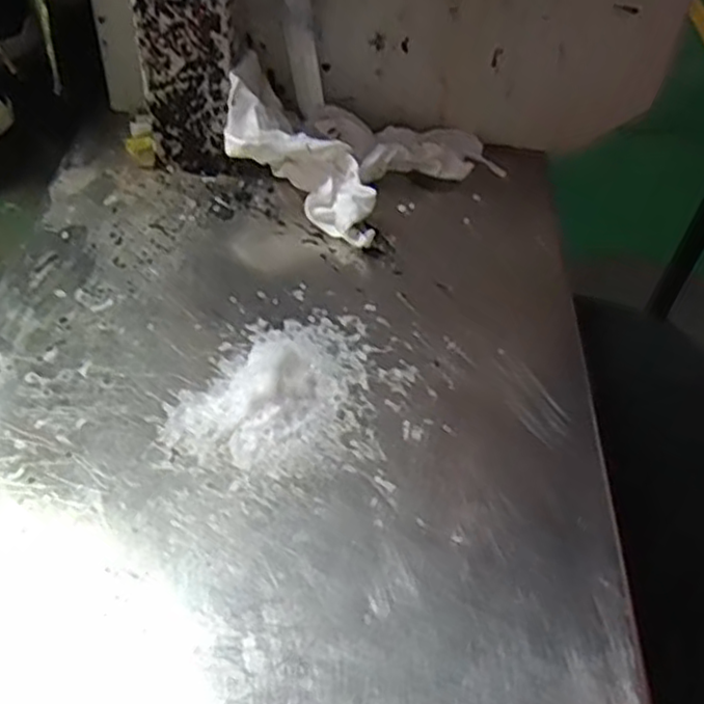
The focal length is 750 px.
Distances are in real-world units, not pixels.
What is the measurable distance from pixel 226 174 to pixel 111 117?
7.8cm

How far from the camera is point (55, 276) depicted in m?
0.31

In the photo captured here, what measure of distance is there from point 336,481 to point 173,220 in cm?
15.2

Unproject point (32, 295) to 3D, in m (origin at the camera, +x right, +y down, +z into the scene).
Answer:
(-0.128, -0.023, 0.299)

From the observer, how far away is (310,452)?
258 millimetres

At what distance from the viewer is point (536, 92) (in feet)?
1.20

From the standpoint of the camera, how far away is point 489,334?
12.02 inches

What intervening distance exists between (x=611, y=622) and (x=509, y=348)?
112mm

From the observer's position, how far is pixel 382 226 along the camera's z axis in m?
0.34

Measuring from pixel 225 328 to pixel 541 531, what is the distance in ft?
0.46

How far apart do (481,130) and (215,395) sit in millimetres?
208

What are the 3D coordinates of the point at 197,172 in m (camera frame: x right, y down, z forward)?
(-0.073, -0.085, 0.357)

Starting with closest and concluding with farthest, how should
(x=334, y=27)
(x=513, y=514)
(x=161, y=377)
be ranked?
(x=513, y=514), (x=161, y=377), (x=334, y=27)

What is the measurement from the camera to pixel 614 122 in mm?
375

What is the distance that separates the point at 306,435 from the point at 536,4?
0.22 metres

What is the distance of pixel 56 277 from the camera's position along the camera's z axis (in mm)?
307

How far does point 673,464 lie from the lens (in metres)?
0.45

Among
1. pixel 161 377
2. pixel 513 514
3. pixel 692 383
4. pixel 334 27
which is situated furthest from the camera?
pixel 692 383

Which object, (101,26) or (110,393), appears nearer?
(110,393)

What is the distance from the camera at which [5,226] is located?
36.6 centimetres

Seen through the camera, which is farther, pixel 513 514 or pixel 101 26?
pixel 101 26

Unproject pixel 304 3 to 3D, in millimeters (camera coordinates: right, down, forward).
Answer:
(-20, -151, 324)

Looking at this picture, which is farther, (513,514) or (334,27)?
(334,27)
